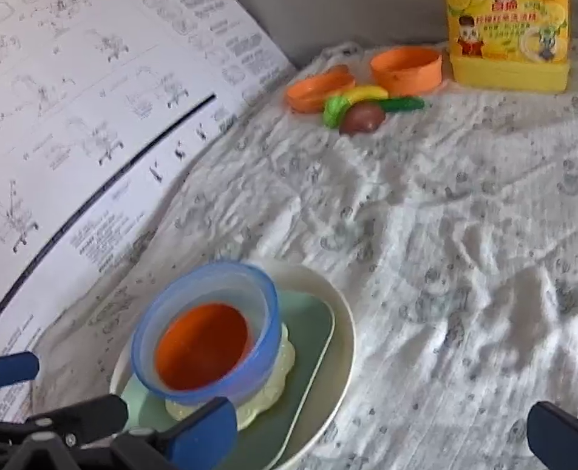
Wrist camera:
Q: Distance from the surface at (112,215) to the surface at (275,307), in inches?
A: 13.2 in
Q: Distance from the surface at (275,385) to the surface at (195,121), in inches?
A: 18.0 in
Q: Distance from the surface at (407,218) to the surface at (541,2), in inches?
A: 11.9 in
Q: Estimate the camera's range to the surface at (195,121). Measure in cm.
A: 62.3 cm
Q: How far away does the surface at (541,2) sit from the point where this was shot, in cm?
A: 39.0 cm
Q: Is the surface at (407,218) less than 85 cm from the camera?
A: yes
